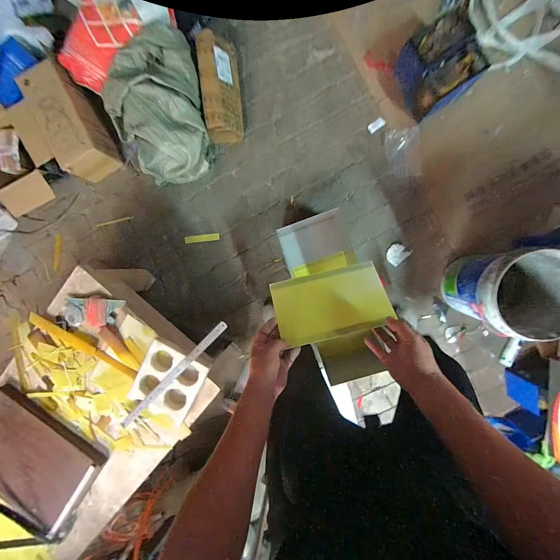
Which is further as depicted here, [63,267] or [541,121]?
[63,267]

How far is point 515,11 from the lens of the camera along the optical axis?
3.567 ft

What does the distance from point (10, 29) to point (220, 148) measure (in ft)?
3.18

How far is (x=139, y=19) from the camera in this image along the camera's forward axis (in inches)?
37.11

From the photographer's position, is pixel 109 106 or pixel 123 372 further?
pixel 109 106

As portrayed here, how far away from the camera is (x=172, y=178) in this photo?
115.8 centimetres

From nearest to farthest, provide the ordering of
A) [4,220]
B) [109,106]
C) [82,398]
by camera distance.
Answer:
[82,398]
[109,106]
[4,220]

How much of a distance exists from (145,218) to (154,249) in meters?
0.17

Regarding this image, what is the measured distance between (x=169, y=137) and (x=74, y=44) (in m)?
0.48

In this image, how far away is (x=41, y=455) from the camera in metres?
1.01

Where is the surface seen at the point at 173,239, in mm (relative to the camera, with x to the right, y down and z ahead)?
(-547, -211, 1304)

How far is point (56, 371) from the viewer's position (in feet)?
3.16

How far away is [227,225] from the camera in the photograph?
1.26m

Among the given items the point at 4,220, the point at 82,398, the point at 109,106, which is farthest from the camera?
the point at 4,220

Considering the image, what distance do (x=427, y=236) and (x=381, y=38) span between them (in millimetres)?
911

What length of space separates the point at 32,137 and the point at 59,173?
0.17 m

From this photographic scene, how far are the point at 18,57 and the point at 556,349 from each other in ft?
8.42

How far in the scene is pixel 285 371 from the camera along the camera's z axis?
21.08 inches

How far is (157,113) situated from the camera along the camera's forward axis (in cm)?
99.8

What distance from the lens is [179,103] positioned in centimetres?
100.7

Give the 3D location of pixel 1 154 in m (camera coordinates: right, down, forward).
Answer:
(-1.280, -0.580, 1.160)

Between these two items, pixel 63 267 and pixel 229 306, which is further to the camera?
pixel 63 267

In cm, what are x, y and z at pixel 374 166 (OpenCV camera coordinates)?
(43.6, -52.6, 117.6)
